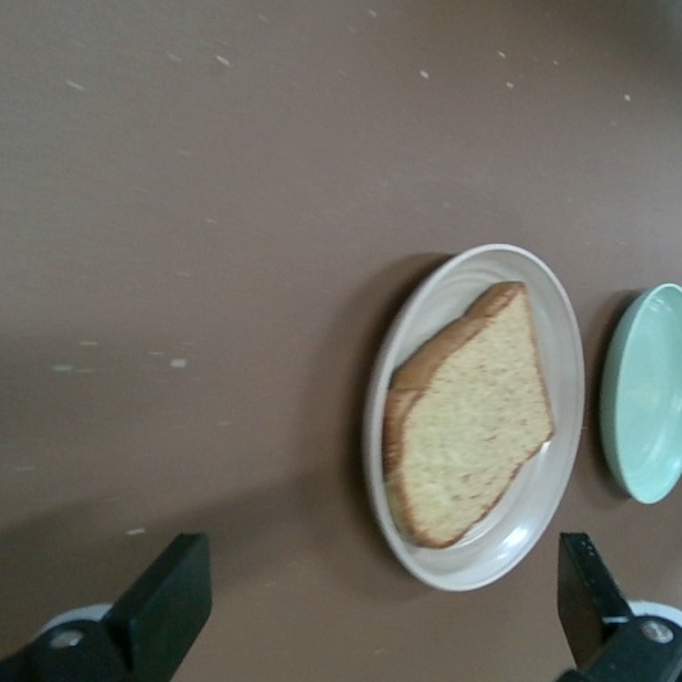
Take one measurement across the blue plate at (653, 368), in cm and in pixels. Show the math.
Real size ≈ 19.3 cm
Opposite edges: (642, 502), (660, 286)
Size in pixels = √((660 - 642)² + (502 - 286)²) = 217 px
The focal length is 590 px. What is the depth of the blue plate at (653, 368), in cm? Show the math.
Distance from the camera = focal length × real size / size in pixels = 590 × 19.3 / 217 = 52.5 cm
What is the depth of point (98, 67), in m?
0.20
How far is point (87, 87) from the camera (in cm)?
19.8
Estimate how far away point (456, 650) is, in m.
0.37
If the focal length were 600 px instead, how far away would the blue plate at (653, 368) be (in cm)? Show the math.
Distance from the camera = focal length × real size / size in pixels = 600 × 19.3 / 217 = 53.4 cm
